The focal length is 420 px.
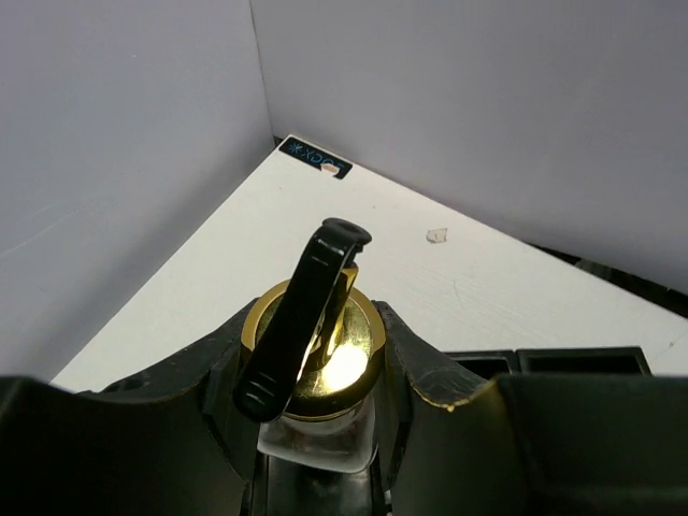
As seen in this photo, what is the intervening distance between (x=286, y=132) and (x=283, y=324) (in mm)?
598

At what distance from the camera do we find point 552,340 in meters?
0.475

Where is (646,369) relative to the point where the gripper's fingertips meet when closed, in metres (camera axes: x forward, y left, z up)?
(0.229, -0.288, -0.081)

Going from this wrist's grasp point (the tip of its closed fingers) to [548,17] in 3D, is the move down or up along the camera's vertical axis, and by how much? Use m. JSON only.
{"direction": "up", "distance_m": 0.230}

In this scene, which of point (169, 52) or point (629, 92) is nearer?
point (629, 92)

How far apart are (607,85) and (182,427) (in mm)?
458

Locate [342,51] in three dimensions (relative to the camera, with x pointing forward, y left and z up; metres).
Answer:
(0.492, -0.008, 0.247)

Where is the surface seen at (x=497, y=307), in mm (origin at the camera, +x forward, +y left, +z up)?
(494, -190, -54)

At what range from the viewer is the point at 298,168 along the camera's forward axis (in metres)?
0.606

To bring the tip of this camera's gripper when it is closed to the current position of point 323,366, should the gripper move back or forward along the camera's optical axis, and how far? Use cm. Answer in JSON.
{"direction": "back", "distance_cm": 4.0}

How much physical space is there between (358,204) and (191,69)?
25.8 centimetres

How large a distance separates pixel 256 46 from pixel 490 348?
1.559ft

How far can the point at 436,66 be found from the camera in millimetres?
448

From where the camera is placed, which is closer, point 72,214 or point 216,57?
point 72,214

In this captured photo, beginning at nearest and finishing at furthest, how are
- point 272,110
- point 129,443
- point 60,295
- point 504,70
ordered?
point 129,443, point 504,70, point 60,295, point 272,110

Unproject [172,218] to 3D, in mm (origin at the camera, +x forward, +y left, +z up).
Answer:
(554, 215, 57)

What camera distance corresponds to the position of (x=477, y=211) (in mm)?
571

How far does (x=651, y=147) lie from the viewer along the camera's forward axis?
402mm

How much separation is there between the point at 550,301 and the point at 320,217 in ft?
0.990

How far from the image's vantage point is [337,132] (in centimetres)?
59.6

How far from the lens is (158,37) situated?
1.364 ft

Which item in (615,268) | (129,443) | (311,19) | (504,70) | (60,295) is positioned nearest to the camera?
(129,443)

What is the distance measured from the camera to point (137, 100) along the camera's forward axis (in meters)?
0.428

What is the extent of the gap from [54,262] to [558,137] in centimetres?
54.0

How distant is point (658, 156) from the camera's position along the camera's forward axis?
405 mm

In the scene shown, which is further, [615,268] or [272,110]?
[272,110]

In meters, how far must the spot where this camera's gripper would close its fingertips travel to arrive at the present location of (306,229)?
0.407
